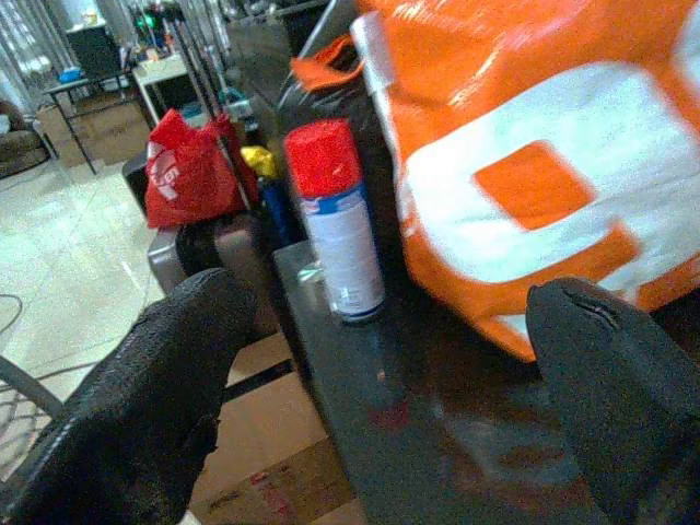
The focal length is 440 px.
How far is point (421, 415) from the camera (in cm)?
37.3
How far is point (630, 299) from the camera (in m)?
0.341
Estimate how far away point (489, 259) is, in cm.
34.9
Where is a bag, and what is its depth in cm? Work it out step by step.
Position in the image: (193, 186)
Opposite edges: (147, 168), (248, 168)
Size in pixels = 248 - 147 = 101 px
Actual size ~ 22.0 cm
Depth = focal length * actual size / size in pixels = 440 * 22.0 / 101 = 95.8 cm
